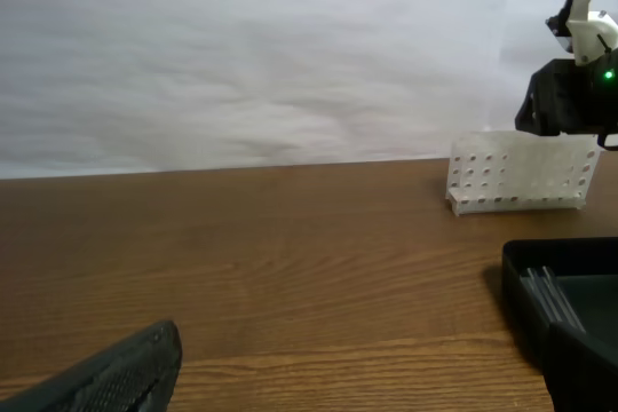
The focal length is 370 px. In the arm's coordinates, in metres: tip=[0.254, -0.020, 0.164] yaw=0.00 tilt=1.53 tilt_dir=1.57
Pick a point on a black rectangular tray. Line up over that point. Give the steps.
Black rectangular tray: pixel (515, 272)
Where the gripper would land: below the picture
Error right in the picture ≈ 0.124 m
Error up in the picture ≈ 0.196 m
Picture right, in the arm's axes = (cos(yaw), sin(yaw)) = (cos(0.00), sin(0.00)) = (1.000, 0.000)
Picture up, in the arm's axes = (-sin(yaw), cos(yaw)) = (0.000, 1.000)
Move = error right · picture right + error up · picture up = 0.124 · (1.000, 0.000) + 0.196 · (0.000, 1.000) = (0.124, 0.196) m
Goal = tip + move = (0.254, -0.020) + (0.124, 0.196) = (0.378, 0.176) m
Distance to move = √(0.124² + 0.196²) = 0.232 m
Lined up before the move (within 0.02 m)? 0.232 ≥ 0.02, so no
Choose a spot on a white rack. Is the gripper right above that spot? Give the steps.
White rack: pixel (520, 175)
Where the gripper would land: below the picture
Error right in the picture ≈ 0.181 m
Error up in the picture ≈ 0.376 m
Picture right, in the arm's axes = (cos(yaw), sin(yaw)) = (cos(0.00), sin(0.00)) = (1.000, 0.000)
Picture up, in the arm's axes = (-sin(yaw), cos(yaw)) = (0.000, 1.000)
Move = error right · picture right + error up · picture up = 0.181 · (1.000, 0.000) + 0.376 · (0.000, 1.000) = (0.181, 0.376) m
Goal = tip + move = (0.254, -0.020) + (0.181, 0.376) = (0.435, 0.356) m
Distance to move = √(0.181² + 0.376²) = 0.417 m
Lined up (within 0.02 m)? 0.417 ≥ 0.02, so no
